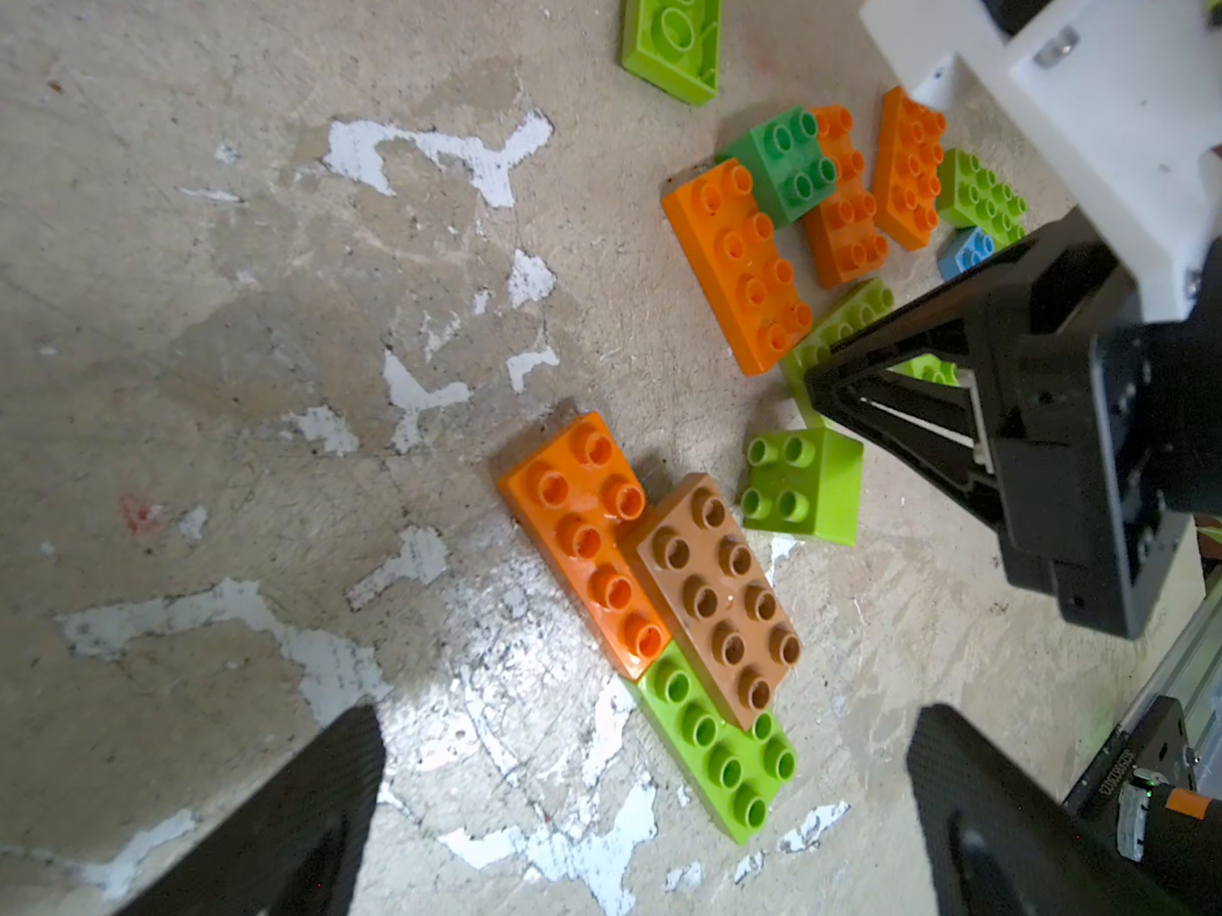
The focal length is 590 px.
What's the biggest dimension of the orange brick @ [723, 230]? From one end to the other, the orange brick @ [723, 230] is roughly 6.2 cm.
